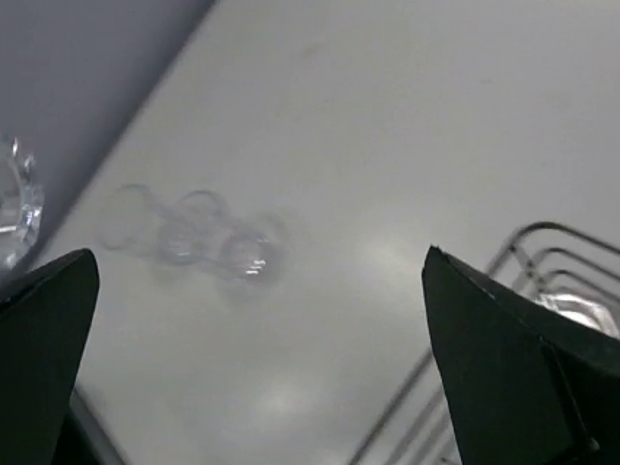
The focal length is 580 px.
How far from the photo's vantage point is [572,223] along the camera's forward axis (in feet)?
1.622

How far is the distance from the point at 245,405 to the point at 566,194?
0.367 metres

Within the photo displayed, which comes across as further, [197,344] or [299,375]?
[197,344]

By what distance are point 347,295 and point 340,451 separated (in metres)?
0.144

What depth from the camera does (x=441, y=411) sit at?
1.624 ft

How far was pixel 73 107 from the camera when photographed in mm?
853

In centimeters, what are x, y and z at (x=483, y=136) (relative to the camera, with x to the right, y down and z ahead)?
(17.0, -9.5, 56.6)

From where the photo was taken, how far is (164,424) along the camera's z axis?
2.103 ft

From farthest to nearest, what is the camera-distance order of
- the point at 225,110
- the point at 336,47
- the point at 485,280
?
the point at 225,110, the point at 336,47, the point at 485,280

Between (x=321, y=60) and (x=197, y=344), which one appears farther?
(x=321, y=60)

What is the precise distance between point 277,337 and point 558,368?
0.535 metres

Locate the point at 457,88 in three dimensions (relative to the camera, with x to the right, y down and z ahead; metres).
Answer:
(0.154, -0.152, 0.601)

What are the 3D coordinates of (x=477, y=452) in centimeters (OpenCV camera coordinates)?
(3.2, 4.2, 11.5)

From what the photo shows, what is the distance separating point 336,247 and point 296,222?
0.208ft

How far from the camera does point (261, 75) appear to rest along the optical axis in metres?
0.773

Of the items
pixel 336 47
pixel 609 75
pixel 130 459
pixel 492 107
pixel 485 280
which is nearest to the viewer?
pixel 485 280

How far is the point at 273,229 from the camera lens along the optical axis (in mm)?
661

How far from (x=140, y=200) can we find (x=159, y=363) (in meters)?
0.250

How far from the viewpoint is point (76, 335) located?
135 millimetres

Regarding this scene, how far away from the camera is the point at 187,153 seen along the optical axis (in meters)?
0.794

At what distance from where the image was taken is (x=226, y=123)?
774 millimetres

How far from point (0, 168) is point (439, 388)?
389 millimetres

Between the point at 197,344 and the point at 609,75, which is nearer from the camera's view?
the point at 609,75
